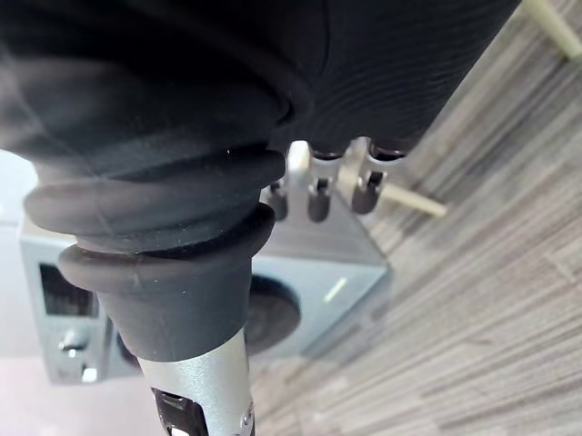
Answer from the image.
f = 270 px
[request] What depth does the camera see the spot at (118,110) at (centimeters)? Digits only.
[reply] 3.9
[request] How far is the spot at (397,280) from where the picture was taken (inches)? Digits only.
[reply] 30.7
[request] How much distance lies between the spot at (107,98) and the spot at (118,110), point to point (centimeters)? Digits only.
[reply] 0.2
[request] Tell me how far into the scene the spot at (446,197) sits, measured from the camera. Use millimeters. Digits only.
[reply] 682
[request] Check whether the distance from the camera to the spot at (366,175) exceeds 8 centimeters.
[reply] Yes
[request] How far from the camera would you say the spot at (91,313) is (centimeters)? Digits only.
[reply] 56.7
